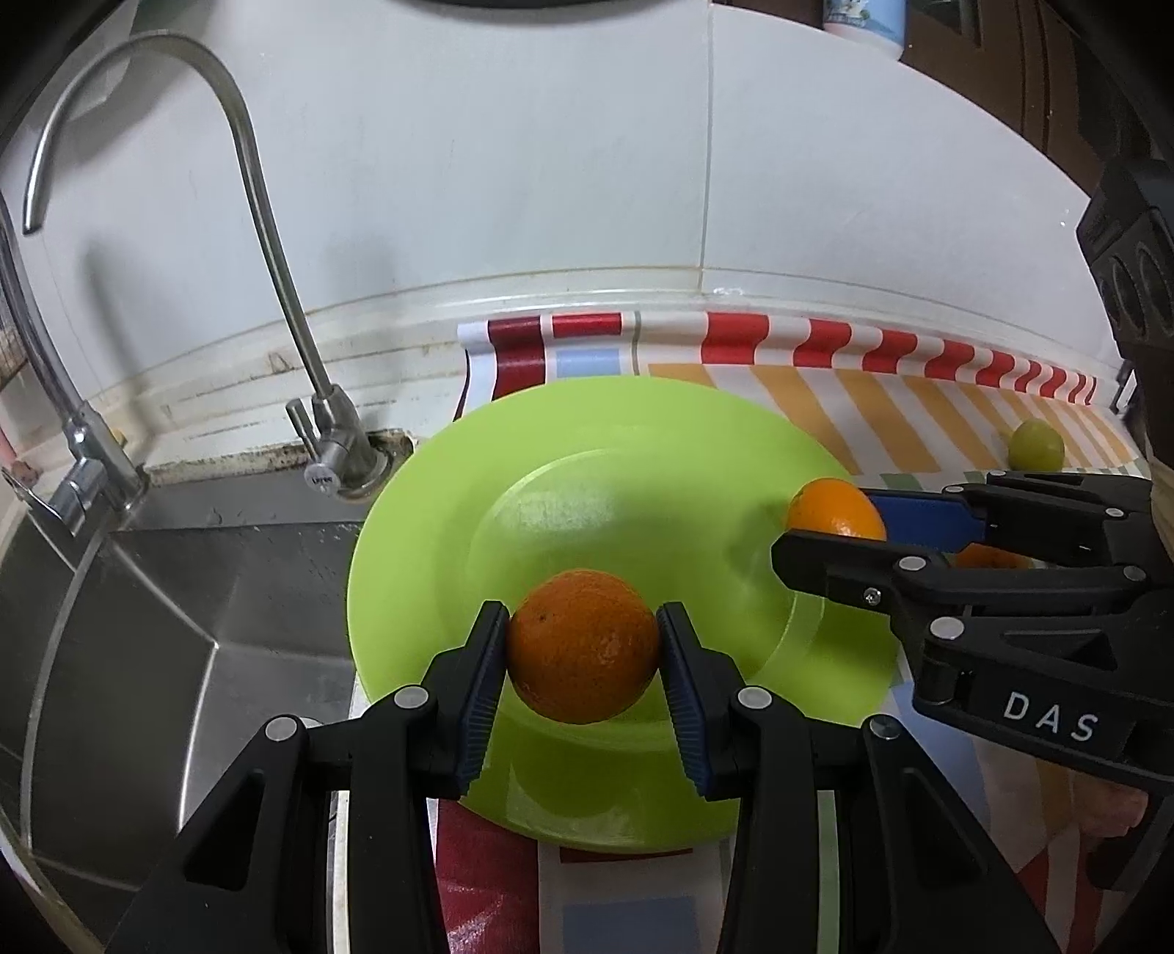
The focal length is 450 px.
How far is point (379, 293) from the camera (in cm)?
25.8
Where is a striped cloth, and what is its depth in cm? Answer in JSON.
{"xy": [915, 412], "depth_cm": 25.4}
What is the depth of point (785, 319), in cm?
25.7
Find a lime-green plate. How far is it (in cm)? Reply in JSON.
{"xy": [662, 485], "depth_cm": 20.6}
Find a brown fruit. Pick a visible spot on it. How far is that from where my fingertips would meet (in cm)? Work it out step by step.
Where the fingertips would meet: pixel (581, 616), depth ≈ 13.1 cm
Brown fruit: pixel (585, 637), depth ≈ 9.9 cm
Ahead = object depth - fingertip depth = 9.9 - 13.1 = -3.2 cm
Right of the fingertips ≈ 0.1 cm
Down from the fingertips ≈ -0.4 cm
Straight-line distance = sqrt(ahead^2 + right^2 + down^2) = sqrt((-3.2)^2 + 0.1^2 + (-0.4)^2) = 3.2 cm
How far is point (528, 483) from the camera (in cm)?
20.8
